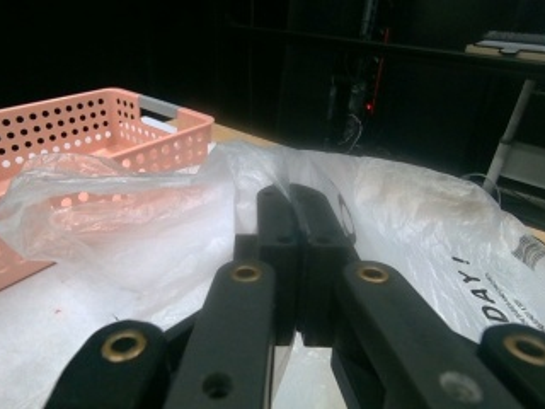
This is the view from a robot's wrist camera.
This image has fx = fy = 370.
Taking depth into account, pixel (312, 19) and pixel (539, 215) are 121 cm apart.
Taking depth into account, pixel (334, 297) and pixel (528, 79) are 102 cm apart.
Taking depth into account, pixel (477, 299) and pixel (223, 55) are 138 cm apart.
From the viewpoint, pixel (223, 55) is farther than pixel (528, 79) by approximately 57 cm.
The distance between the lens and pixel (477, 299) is 27 cm.
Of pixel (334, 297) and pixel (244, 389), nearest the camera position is pixel (244, 389).
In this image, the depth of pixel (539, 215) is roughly 154 cm.
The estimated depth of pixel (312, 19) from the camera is 145 cm.
